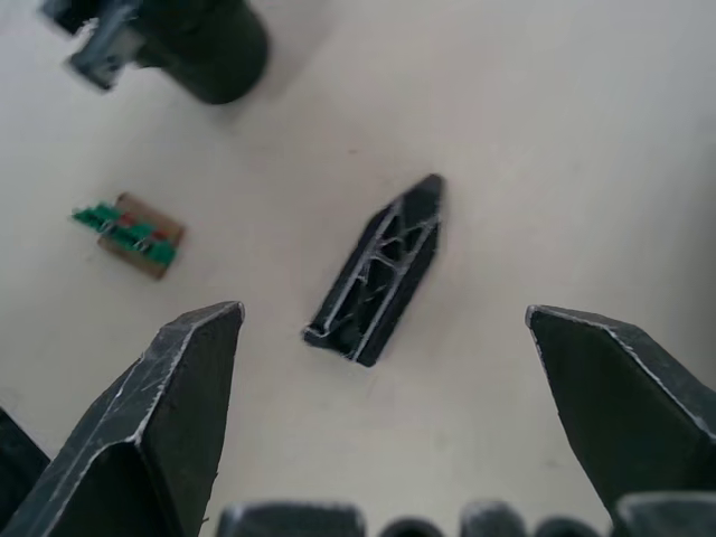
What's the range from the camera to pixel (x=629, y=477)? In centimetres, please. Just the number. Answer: 7.0
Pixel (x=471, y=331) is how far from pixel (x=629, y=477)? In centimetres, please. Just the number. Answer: 8.1
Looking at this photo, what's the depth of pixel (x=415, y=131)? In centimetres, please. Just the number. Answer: 16.6
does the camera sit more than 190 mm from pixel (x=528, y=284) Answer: No
